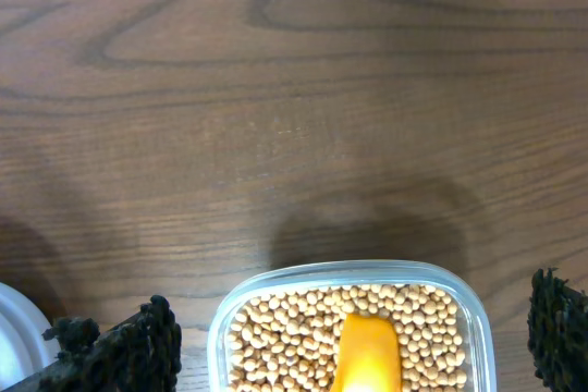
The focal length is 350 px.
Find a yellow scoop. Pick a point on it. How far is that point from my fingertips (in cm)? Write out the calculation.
Where the fingertips would meet: pixel (340, 324), depth ≈ 9.5 cm
Yellow scoop: pixel (367, 374), depth ≈ 18.5 cm
Forward = object depth - fingertip depth = 18.5 - 9.5 = 9.0 cm
Right of the fingertips ≈ 1.4 cm
Down from the fingertips ≈ 6.0 cm
Straight-line distance = √(forward² + right² + down²) = √(9.0² + 1.4² + 6.0²) = 10.9 cm
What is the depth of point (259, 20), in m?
0.266
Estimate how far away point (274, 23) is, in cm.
26.5
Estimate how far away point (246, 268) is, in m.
0.273
